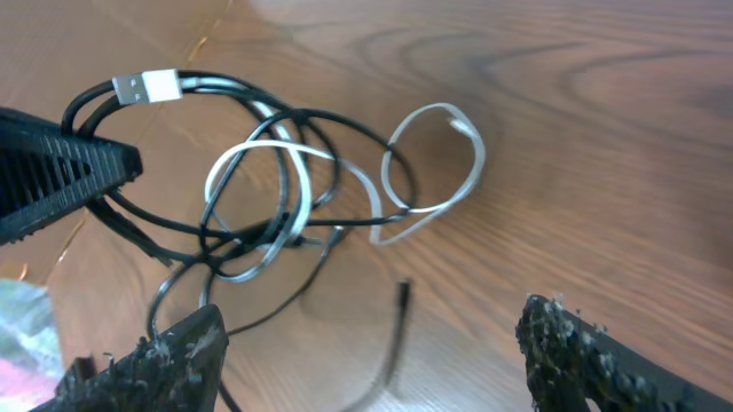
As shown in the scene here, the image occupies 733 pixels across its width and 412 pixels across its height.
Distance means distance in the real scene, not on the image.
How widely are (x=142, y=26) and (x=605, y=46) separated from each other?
86.3cm

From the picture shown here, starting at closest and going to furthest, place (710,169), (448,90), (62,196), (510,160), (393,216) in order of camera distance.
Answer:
(62,196), (710,169), (510,160), (393,216), (448,90)

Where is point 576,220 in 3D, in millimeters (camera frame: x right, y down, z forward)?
(168, 13, 291)

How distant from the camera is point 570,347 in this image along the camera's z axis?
0.073 meters

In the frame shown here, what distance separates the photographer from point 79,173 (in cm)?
16.9

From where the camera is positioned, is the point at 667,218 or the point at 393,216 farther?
the point at 393,216

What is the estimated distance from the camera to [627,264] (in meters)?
0.262

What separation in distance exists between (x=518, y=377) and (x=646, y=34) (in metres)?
0.305

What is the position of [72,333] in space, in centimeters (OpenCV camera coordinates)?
(-52.5, 23.4, 66.6)

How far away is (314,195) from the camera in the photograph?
463 millimetres

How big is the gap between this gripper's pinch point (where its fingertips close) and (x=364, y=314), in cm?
27.5

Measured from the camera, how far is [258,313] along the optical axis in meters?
0.436

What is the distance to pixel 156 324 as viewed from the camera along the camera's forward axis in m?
0.539

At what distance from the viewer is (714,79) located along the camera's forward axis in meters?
0.277

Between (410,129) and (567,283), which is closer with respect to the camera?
(567,283)

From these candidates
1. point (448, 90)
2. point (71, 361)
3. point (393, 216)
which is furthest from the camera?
point (71, 361)

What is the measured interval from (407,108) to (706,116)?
0.263 m

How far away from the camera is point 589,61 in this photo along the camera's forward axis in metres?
0.335

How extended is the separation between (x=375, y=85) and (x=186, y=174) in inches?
15.45

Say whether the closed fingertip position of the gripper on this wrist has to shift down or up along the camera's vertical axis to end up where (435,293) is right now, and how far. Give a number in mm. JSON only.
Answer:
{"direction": "down", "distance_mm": 44}

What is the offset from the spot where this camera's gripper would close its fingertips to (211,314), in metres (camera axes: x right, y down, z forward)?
(-0.035, -0.009, -0.008)

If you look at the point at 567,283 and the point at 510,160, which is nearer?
the point at 567,283

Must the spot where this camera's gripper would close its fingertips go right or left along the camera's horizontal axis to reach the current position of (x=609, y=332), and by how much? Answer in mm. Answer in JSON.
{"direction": "right", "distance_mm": 169}

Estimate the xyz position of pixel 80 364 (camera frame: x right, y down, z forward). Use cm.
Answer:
(-45.8, 26.0, 59.7)

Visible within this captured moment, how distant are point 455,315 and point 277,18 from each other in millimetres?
640

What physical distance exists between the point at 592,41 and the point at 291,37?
1.572 feet

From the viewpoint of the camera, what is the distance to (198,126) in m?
0.710
